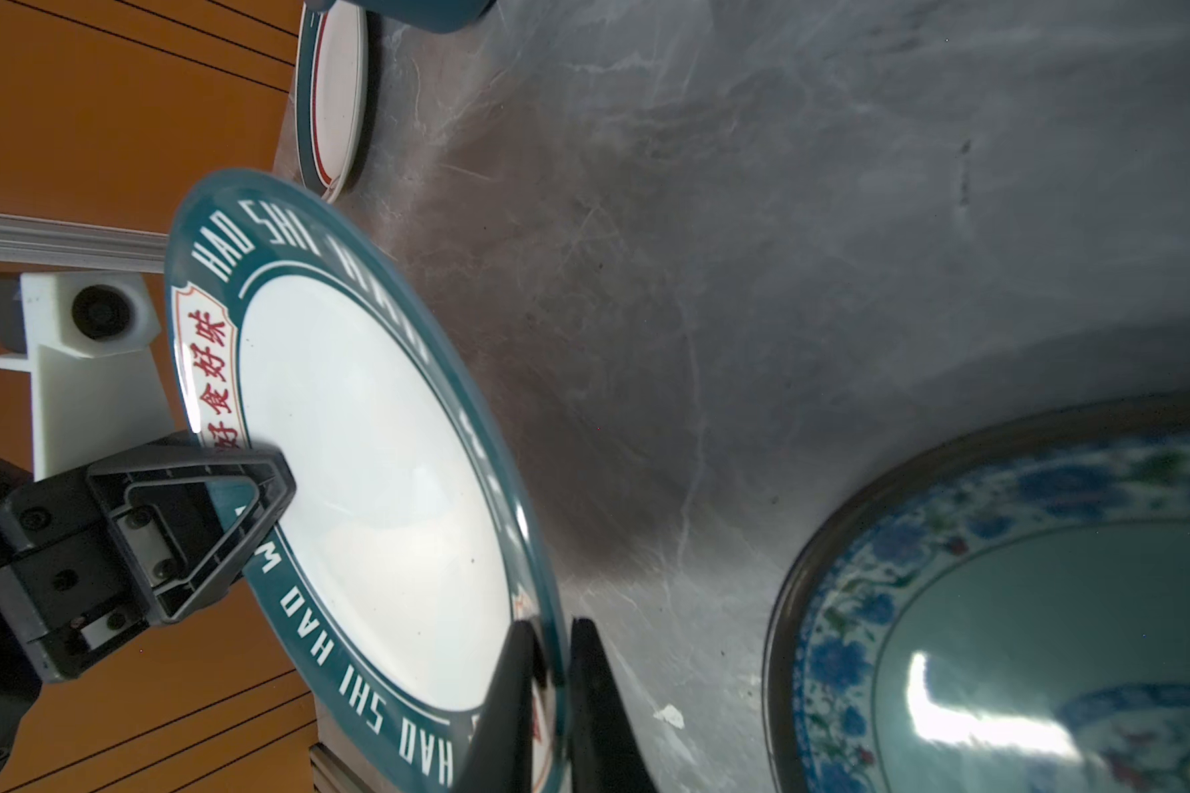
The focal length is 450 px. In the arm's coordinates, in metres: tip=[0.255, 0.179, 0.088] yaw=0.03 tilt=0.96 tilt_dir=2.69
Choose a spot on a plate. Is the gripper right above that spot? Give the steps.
Plate: at (399, 567)
Going straight down, the gripper lands at: (728, 546)
Gap right in the image ≈ -0.075 m
Gap up in the image ≈ -0.011 m
Image right, in the arm's axes = (cos(yaw), sin(yaw)) = (cos(0.03), sin(0.03)) = (1.000, 0.030)
Image up, in the arm's axes = (-sin(yaw), cos(yaw)) = (-0.030, 1.000)
Move = gap right · image right + gap up · image up = -0.075 · (1.000, 0.030) + (-0.011) · (-0.030, 1.000) = (-0.075, -0.013) m
Target = tip + move = (0.255, 0.179) + (-0.075, -0.013) = (0.180, 0.166) m
Distance to move = √((-0.075)² + (-0.013)²) = 0.076 m
Lined up (within 0.02 m)? 0.076 ≥ 0.02, so no
